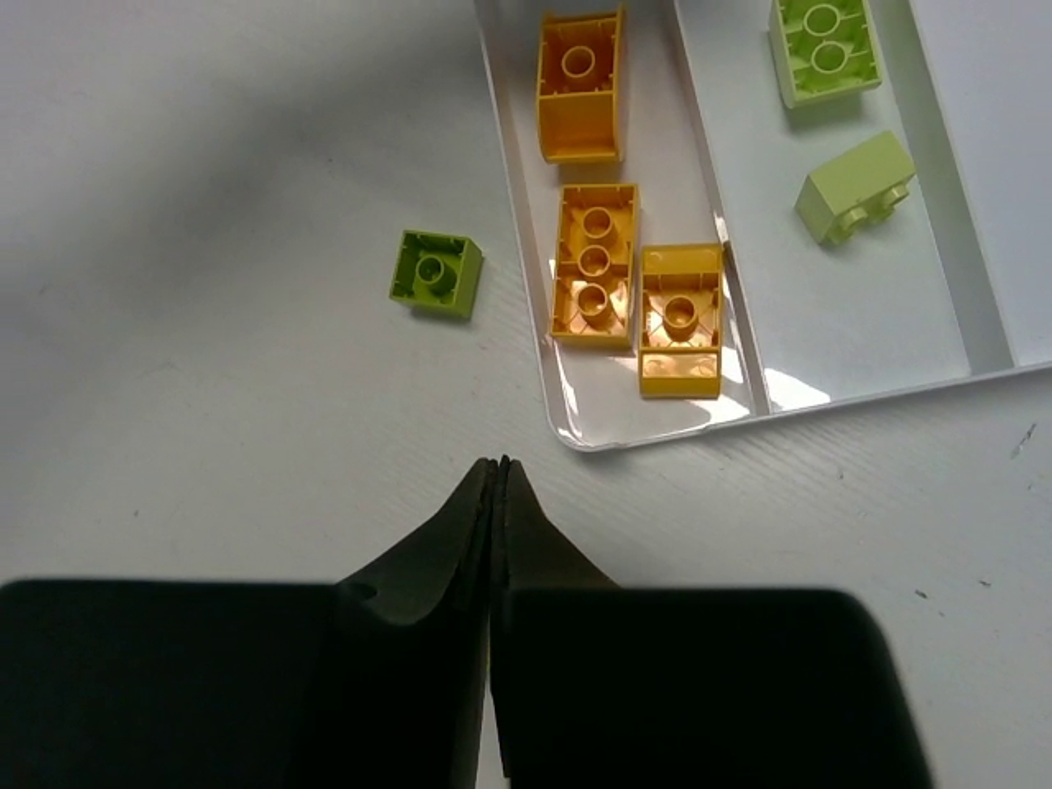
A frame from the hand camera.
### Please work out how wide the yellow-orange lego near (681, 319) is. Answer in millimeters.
Around 32 mm across.

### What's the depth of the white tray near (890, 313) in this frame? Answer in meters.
Approximately 0.252 m.

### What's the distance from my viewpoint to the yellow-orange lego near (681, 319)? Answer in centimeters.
26.3 cm.

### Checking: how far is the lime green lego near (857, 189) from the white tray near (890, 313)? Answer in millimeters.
53 mm or so.

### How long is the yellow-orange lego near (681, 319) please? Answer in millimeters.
Somewhere around 61 mm.

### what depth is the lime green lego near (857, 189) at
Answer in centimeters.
It's about 23.1 cm away.

